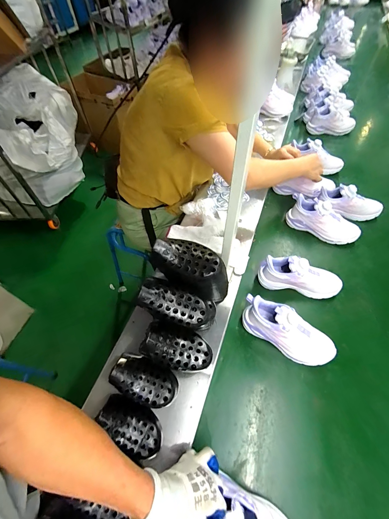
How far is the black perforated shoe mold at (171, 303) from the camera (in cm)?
49.4
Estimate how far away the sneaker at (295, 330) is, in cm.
57.0
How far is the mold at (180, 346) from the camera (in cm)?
48.0
